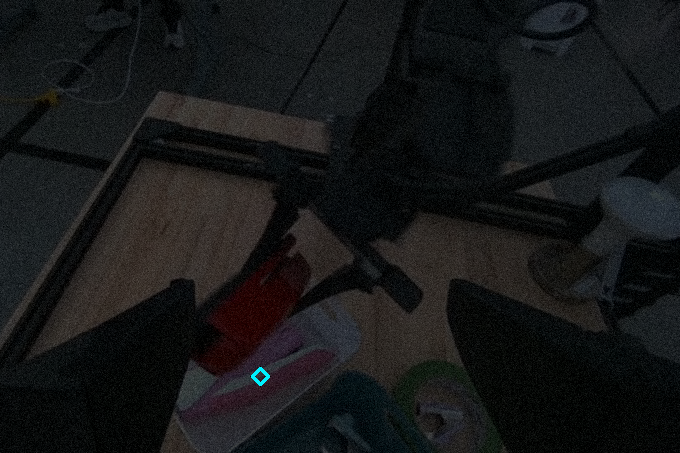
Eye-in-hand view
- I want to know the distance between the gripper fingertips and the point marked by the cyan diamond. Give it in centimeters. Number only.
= 34.7
